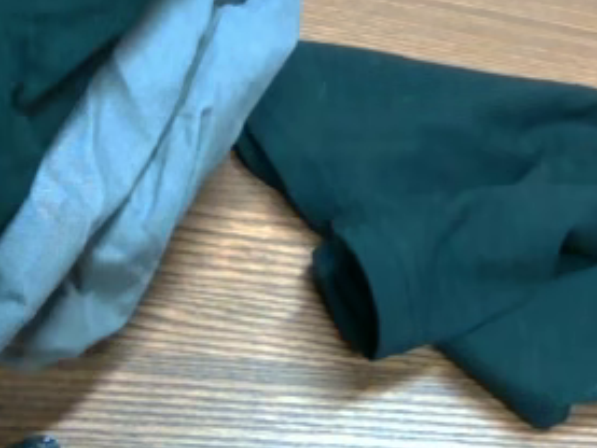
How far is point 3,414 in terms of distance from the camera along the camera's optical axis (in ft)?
0.754

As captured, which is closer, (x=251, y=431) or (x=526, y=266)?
(x=251, y=431)

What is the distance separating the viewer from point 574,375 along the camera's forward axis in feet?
0.868

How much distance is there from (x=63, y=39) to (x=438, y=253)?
5.99 inches

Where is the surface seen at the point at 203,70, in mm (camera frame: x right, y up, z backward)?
(-28, 47, -222)

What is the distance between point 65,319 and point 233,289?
0.083 meters

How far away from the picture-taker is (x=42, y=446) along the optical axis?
0.312 ft

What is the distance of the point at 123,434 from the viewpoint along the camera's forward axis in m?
0.230

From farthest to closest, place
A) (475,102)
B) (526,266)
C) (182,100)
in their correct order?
(475,102)
(526,266)
(182,100)

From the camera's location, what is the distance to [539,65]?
42.3 centimetres

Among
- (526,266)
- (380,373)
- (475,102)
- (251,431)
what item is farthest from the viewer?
(475,102)

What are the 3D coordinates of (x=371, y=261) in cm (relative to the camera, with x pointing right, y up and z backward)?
(2.7, -1.3, -24.9)

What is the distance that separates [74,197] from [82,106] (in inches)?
0.96

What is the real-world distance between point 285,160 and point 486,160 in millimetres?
101

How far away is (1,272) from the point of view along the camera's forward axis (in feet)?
0.557

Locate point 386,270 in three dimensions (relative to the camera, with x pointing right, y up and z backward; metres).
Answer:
(0.032, -0.017, -0.250)

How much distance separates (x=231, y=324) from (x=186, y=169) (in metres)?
0.078

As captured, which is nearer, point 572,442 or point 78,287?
point 78,287

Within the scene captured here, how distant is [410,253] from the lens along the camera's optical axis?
258 millimetres

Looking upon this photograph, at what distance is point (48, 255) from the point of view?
0.176m

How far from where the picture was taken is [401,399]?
25.2 centimetres

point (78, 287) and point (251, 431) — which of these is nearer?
point (78, 287)

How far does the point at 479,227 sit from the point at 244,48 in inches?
4.63
